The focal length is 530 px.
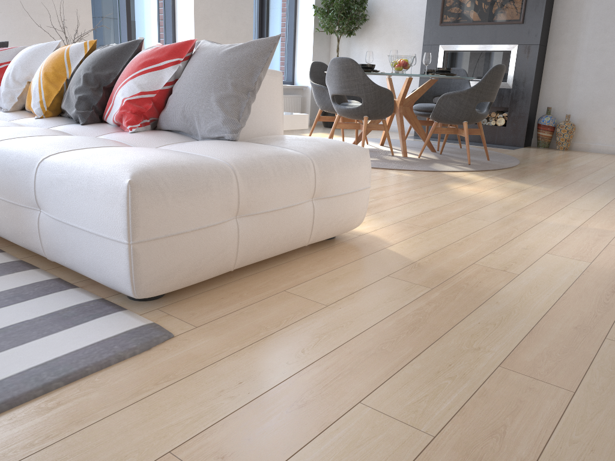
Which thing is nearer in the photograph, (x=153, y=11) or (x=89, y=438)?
(x=89, y=438)

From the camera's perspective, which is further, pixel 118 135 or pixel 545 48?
pixel 545 48

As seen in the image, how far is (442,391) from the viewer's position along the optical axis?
1234 mm

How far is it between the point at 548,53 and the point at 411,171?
340 centimetres

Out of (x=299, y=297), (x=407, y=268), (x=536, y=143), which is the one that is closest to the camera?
(x=299, y=297)

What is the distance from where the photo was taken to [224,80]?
83.2 inches

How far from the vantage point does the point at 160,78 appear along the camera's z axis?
7.58ft

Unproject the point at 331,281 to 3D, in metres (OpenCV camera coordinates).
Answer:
(0.09, 0.18, 1.88)

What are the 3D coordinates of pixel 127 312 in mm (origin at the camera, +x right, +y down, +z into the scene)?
(-521, 238, 1543)

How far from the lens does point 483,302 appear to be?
176 centimetres

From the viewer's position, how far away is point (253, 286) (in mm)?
1803

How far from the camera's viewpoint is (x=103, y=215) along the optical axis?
4.85 feet

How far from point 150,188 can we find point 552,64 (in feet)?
20.9

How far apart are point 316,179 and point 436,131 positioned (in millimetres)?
3299

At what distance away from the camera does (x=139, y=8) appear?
6184 mm

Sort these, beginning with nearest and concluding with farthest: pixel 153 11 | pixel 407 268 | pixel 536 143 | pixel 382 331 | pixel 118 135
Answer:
pixel 382 331 → pixel 407 268 → pixel 118 135 → pixel 153 11 → pixel 536 143

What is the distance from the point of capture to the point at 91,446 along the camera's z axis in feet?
3.28

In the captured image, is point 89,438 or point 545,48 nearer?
point 89,438

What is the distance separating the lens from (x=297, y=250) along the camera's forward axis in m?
2.21

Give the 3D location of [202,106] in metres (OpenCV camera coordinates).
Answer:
(-0.42, -0.50, 2.13)

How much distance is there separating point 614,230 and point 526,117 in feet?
13.5

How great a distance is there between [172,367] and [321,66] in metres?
5.24

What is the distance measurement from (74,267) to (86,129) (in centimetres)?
93
